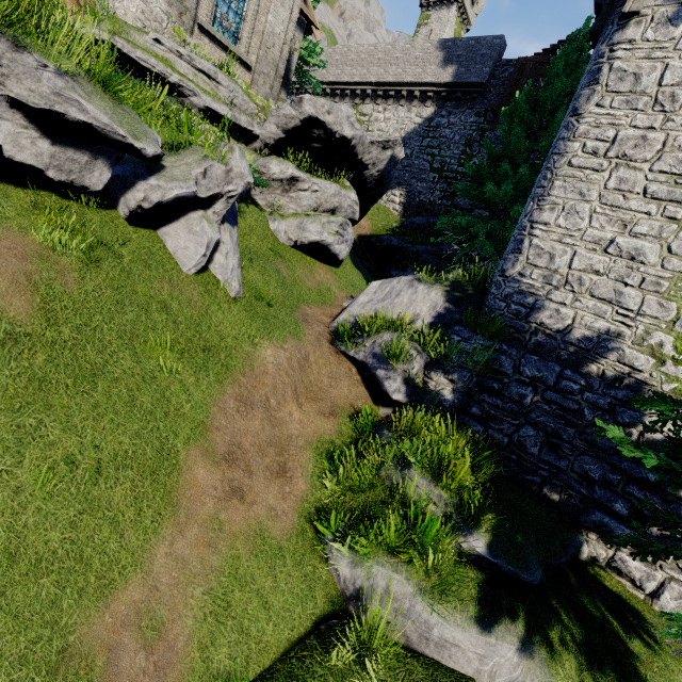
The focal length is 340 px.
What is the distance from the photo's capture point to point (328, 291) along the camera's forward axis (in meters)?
12.7

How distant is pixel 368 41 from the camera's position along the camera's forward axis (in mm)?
76125

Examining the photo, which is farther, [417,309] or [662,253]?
[417,309]

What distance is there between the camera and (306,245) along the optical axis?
1280cm

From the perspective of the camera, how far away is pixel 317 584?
5160mm

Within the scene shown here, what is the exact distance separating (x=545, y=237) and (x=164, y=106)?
30.9 ft

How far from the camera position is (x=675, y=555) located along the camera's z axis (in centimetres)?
426

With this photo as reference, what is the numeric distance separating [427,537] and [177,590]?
3.61 m

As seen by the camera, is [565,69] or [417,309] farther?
[565,69]

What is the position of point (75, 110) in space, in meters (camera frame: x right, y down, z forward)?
(-3.80, -3.30, 4.88)

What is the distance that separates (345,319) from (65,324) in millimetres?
6612

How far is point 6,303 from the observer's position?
14.1ft

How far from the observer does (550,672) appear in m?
4.61

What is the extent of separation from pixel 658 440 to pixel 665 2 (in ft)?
27.2

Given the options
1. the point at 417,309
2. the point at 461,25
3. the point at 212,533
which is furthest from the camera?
the point at 461,25

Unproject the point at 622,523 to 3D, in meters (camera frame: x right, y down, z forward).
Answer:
(5.27, 3.41, 6.37)

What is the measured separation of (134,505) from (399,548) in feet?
12.6

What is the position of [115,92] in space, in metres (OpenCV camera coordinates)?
(-3.58, -3.95, 5.42)

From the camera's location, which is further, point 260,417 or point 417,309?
point 417,309

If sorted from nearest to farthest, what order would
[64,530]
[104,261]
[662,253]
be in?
[64,530]
[104,261]
[662,253]

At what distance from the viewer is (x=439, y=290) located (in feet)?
30.7

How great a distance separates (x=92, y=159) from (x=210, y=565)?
6.44m

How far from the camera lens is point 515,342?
799 cm
